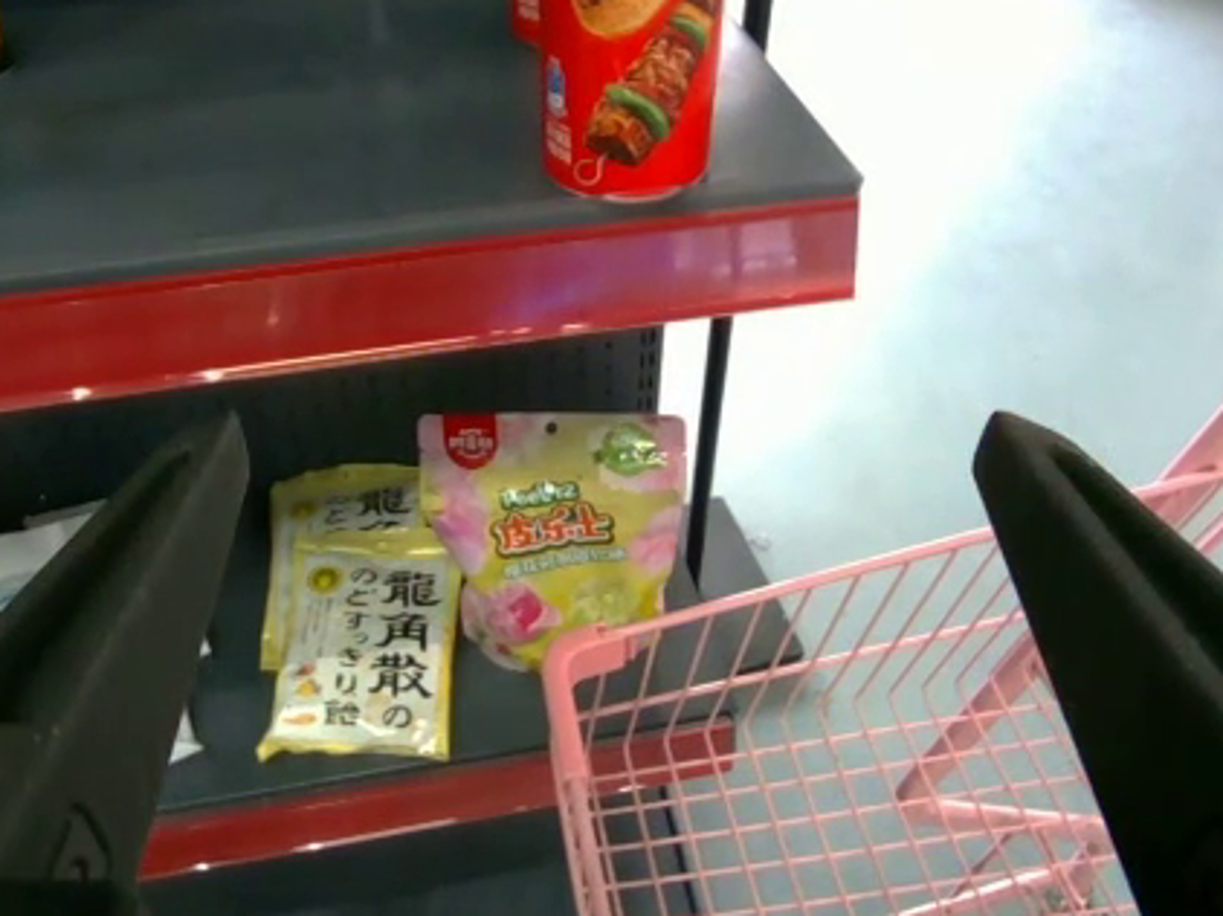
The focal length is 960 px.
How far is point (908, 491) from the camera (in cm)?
157.8
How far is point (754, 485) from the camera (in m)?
1.600
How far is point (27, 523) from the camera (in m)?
0.784
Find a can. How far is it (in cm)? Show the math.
Pixel: (630, 4)
Edge pixels: (543, 78), (714, 78)
Size in pixels = 714 − 543 = 171 px
Real size ≈ 6.0 cm
Distance = focal length × real size / size in pixels = 960 × 6.0 / 171 = 33.7 cm
